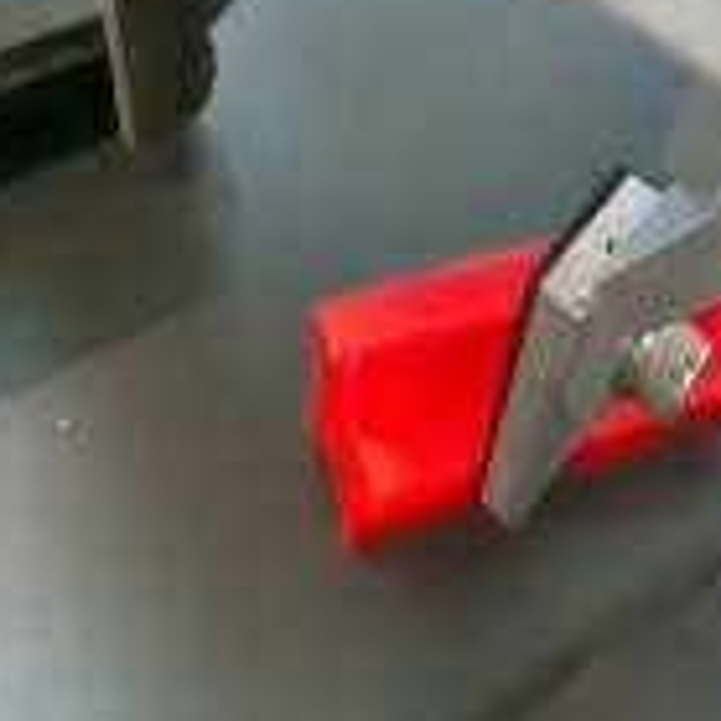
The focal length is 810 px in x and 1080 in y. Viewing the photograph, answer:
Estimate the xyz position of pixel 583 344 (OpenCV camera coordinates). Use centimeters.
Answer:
(2.9, -0.1, 11.1)

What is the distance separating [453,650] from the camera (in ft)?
0.498

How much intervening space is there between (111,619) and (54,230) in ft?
0.240

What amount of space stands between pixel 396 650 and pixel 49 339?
8.7 cm

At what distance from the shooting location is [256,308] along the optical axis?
0.590 feet

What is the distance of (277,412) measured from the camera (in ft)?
0.554

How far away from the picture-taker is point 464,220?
0.660 feet

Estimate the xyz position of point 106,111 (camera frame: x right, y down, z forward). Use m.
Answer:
(-0.064, -0.047, 0.200)

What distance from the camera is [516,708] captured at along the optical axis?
149 millimetres

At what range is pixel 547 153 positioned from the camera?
21.6cm

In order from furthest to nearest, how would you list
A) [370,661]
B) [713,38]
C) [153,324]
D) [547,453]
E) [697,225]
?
[153,324]
[370,661]
[547,453]
[697,225]
[713,38]

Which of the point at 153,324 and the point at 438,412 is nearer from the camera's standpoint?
the point at 438,412

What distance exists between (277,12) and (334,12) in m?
0.016

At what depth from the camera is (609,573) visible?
16.4cm

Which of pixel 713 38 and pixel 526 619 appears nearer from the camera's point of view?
pixel 713 38

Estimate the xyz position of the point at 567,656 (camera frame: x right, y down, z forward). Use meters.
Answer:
(0.039, 0.042, 0.156)

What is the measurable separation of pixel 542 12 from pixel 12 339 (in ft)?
0.532

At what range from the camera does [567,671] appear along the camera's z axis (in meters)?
0.154

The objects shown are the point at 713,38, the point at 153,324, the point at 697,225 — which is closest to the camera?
the point at 713,38

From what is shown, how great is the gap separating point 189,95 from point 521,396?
3.54 inches

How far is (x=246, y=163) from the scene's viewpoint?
199mm

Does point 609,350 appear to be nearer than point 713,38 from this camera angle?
No

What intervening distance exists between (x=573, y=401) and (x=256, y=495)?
0.068 meters
